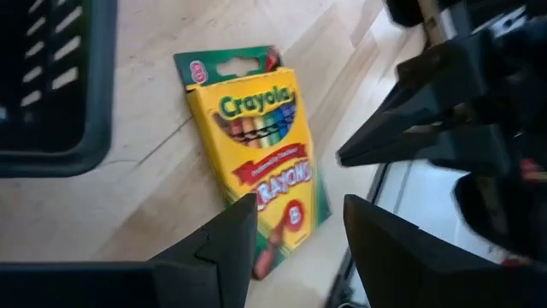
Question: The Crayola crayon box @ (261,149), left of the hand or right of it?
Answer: left

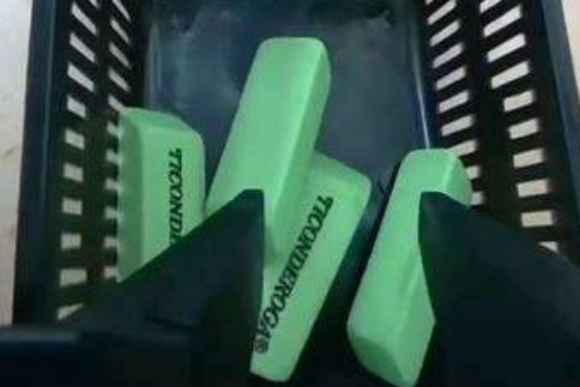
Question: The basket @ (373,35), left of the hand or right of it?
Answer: right

